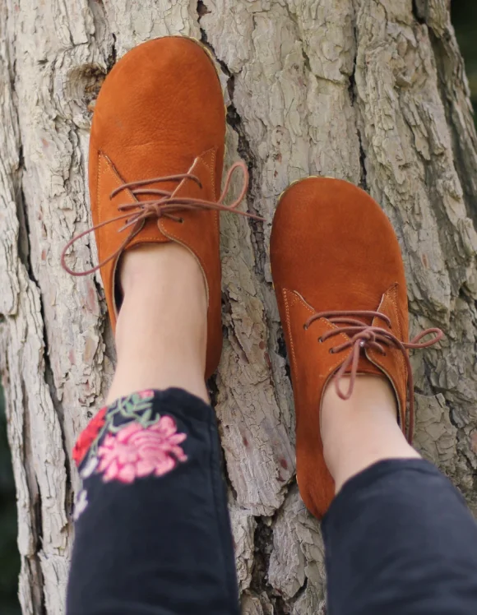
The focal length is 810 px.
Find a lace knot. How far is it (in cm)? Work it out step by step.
Pixel: (159, 208)
Edge pixels: (62, 251), (247, 175)
Size in the image = √((247 - 62)² + (251 - 175)²) = 200 px
True size ≈ 13.9 cm
Depth = focal length × true size / size in the image = 810 × 13.9 / 200 = 56.3 cm
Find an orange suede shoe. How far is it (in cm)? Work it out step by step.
Pixel: (160, 164)
Edge pixels: (158, 39), (207, 376)
Size in the image = √((207 - 158)² + (376 - 39)²) = 341 px
True size ≈ 24.6 cm
Depth = focal length × true size / size in the image = 810 × 24.6 / 341 = 58.4 cm
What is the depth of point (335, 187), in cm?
60.0
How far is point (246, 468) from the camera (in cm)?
56.5
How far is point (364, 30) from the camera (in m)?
0.612
